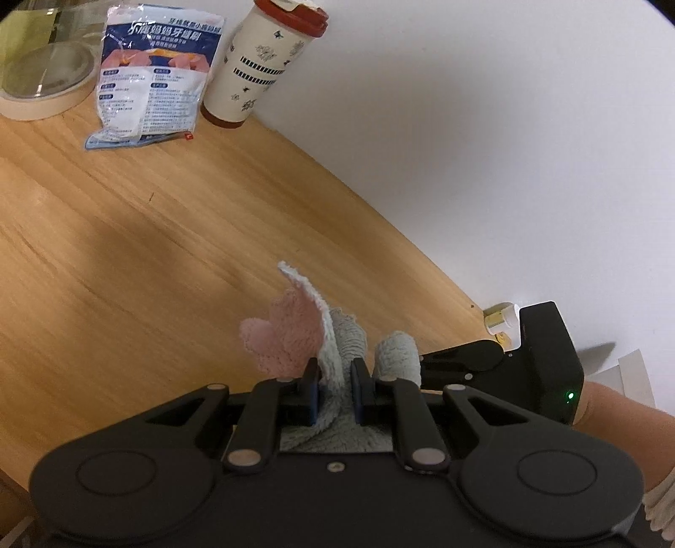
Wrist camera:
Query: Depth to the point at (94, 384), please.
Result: 16.4 cm
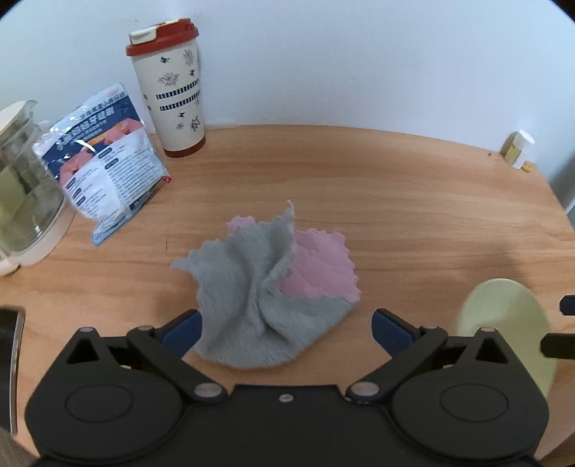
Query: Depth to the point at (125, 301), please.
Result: 22.0 cm
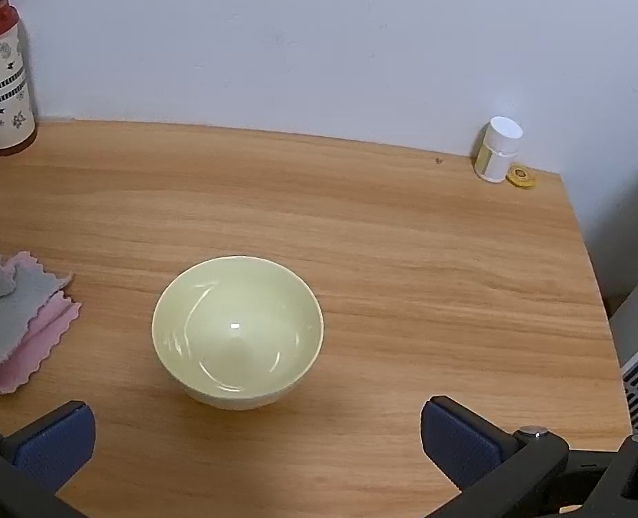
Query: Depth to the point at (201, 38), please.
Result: 48.6 cm
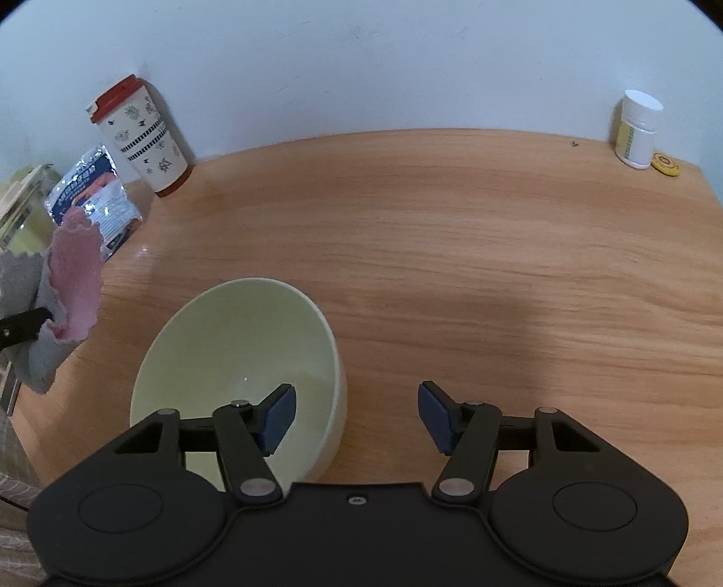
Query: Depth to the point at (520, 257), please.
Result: 20.0 cm
